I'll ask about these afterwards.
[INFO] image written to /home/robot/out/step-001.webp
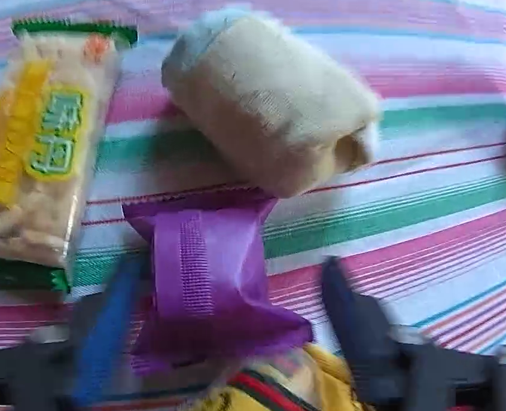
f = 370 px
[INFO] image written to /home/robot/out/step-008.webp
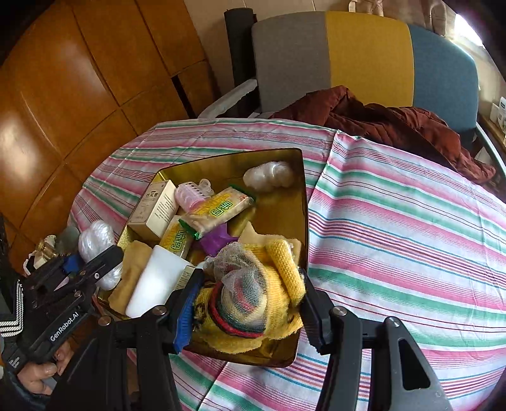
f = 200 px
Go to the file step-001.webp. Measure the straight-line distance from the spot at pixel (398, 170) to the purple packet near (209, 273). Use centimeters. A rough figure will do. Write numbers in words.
Eleven centimetres
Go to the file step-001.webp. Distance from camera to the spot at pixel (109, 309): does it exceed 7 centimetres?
Yes
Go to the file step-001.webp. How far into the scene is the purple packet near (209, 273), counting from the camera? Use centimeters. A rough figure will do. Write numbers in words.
Eleven centimetres
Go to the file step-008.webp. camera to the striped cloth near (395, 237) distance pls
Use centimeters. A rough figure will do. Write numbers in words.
Twenty-one centimetres
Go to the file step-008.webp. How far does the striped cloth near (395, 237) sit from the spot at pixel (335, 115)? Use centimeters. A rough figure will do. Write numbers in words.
Thirty-eight centimetres
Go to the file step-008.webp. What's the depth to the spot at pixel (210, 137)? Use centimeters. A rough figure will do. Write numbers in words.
Forty-seven centimetres
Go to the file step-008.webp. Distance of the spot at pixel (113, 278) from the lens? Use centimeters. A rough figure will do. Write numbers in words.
Fifteen centimetres
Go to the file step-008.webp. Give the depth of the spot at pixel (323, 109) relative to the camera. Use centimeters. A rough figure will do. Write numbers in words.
Forty-three centimetres
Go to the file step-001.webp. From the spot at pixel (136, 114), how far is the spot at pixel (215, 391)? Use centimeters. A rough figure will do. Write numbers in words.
Eleven centimetres
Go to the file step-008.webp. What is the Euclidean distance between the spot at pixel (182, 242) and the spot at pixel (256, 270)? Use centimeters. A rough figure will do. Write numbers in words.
Twenty centimetres
